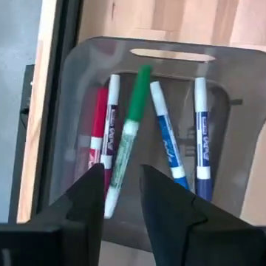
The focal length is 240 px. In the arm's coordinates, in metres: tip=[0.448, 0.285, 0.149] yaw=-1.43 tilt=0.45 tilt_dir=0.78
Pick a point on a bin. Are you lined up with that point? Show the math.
Bin: at (250, 74)
Spot straight below the gripper: (151, 157)
Gap right in the picture ≈ 0.084 m
Gap up in the picture ≈ 0.072 m
Picture right, in the arm's axes = (cos(yaw), sin(yaw)) = (cos(-1.43), sin(-1.43)) = (0.140, -0.990)
Picture up, in the arm's axes = (-sin(yaw), cos(yaw)) = (0.990, 0.140)
Move = gap right × picture right + gap up × picture up = 0.084 × (0.140, -0.990) + 0.072 × (0.990, 0.140) = (0.083, -0.073) m
Goal = tip + move = (0.448, 0.285) + (0.083, -0.073) = (0.531, 0.212) m
Distance to move = √(0.083² + (-0.073)²) = 0.111 m
Lined up (within 0.02 m)? 0.111 ≥ 0.02, so no
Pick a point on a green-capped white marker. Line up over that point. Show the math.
Green-capped white marker: at (126, 140)
Spot straight below the gripper: (151, 157)
Gap right in the picture ≈ -0.021 m
Gap up in the picture ≈ 0.015 m
Picture right, in the arm's axes = (cos(yaw), sin(yaw)) = (cos(-1.43), sin(-1.43)) = (0.140, -0.990)
Picture up, in the arm's axes = (-sin(yaw), cos(yaw)) = (0.990, 0.140)
Move = gap right × picture right + gap up × picture up = -0.021 × (0.140, -0.990) + 0.015 × (0.990, 0.140) = (0.012, 0.023) m
Goal = tip + move = (0.448, 0.285) + (0.012, 0.023) = (0.460, 0.308) m
Distance to move = √(0.012² + 0.023²) = 0.026 m
Lined up to begin with (within 0.02 m)? 0.026 ≥ 0.02, so no
